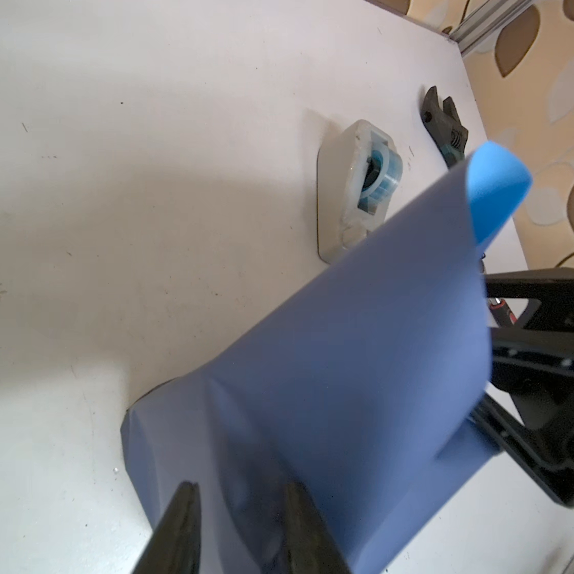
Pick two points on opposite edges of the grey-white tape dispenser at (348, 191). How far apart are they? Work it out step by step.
Physical span ~ 6.7 cm
Edge pixels: (316, 191), (394, 191)
Apparent span = 394 - 316 = 78 px
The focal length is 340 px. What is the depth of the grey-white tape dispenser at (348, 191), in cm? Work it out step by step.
Distance = focal length * physical span / apparent span = 340 * 6.7 / 78 = 29.2 cm
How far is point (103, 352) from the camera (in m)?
0.208
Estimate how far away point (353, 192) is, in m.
0.296
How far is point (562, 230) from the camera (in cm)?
54.2
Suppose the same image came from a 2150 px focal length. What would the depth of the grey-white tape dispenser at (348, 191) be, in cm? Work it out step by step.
Distance = focal length * physical span / apparent span = 2150 * 6.7 / 78 = 184.7 cm
